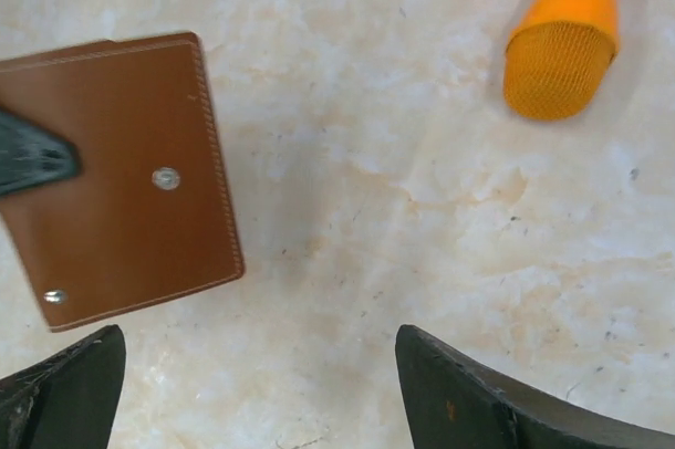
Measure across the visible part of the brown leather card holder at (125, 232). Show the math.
Physical span ~ 10.3 cm
Opposite edges: (70, 47), (121, 312)
Apparent span = sqrt((121 - 70)**2 + (312 - 47)**2) = 270 px
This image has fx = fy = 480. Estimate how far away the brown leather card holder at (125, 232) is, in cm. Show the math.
Depth = focal length * physical span / apparent span = 480 * 10.3 / 270 = 18.3 cm
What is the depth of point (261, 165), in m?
0.30
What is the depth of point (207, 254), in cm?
20.4
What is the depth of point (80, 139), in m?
0.18
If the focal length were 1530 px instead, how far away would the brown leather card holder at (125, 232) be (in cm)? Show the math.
Depth = focal length * physical span / apparent span = 1530 * 10.3 / 270 = 58.4 cm
